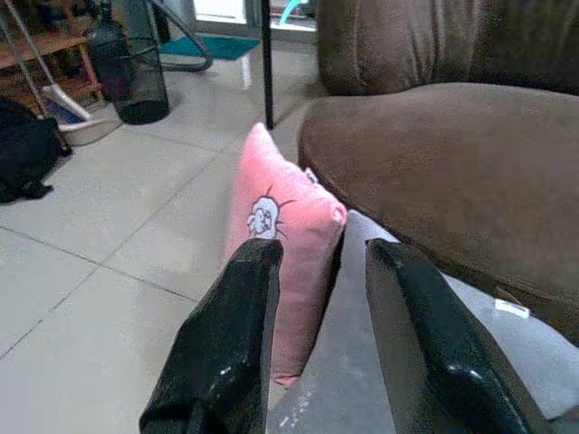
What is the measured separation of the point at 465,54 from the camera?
0.72 m

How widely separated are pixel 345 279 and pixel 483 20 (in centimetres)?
59.2

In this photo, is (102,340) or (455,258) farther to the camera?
(102,340)

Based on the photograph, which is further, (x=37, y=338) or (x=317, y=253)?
(x=37, y=338)

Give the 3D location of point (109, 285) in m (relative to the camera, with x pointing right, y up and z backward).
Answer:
(-0.411, -0.146, -0.809)

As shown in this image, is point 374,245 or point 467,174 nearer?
point 374,245

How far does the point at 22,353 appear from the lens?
2.259 ft

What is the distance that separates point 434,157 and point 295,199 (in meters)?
0.19

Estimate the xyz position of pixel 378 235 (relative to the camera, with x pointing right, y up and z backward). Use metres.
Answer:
(0.093, -0.018, -0.410)

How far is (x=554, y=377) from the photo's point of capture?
0.33 meters

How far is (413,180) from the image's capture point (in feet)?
1.53

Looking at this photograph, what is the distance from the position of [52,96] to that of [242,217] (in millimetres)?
1045

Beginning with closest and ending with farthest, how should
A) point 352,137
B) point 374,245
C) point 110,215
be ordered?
point 374,245 → point 352,137 → point 110,215

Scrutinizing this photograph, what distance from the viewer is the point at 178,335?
0.07 meters

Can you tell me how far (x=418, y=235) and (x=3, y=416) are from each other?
2.362 ft

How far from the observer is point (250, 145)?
1.962 ft

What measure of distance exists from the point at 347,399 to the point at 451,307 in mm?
412

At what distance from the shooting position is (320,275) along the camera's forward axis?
19.74 inches

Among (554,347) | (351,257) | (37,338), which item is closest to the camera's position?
(554,347)

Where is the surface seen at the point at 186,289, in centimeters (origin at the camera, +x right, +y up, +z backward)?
(-23.6, -15.5, -80.3)

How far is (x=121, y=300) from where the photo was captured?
0.78 m

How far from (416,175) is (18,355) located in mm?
774

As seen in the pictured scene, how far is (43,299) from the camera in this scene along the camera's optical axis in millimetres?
779
